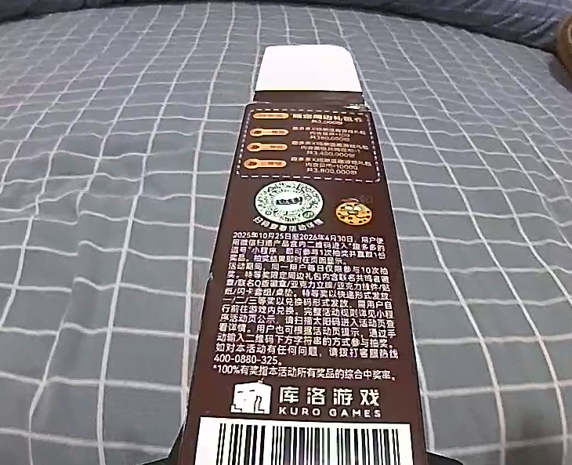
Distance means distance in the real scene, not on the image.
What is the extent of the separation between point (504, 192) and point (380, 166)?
0.373 meters

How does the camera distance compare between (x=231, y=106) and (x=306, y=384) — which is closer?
(x=306, y=384)

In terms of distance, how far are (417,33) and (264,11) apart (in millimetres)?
303

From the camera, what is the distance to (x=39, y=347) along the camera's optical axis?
0.278 m

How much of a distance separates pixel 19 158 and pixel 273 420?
46.5 centimetres

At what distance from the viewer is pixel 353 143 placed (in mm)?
144

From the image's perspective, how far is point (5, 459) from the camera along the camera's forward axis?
23.1cm

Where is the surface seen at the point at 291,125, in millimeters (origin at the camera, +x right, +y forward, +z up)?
(2, 151, 34)

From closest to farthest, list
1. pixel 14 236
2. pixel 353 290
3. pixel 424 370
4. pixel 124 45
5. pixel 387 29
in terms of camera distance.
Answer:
pixel 353 290 → pixel 424 370 → pixel 14 236 → pixel 124 45 → pixel 387 29

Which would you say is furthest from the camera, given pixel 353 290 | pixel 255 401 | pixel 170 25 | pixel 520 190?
pixel 170 25

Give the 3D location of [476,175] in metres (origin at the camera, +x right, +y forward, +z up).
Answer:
(0.195, 0.471, 0.064)

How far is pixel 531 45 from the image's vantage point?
95.9 cm

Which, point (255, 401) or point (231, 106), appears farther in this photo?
point (231, 106)

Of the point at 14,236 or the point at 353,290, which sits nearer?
the point at 353,290

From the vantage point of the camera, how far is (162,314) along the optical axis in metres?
0.300

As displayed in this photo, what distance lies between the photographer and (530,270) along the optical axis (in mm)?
369

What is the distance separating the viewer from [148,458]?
0.239 meters

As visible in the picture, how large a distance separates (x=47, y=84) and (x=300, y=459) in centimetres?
67.2

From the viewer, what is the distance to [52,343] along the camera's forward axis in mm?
281

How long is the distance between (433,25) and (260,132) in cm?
96.3

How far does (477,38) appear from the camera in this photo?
93.3 centimetres

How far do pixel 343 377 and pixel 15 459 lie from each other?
0.249m

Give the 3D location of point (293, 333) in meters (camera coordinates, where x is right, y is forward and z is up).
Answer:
(0.001, 0.094, -0.020)
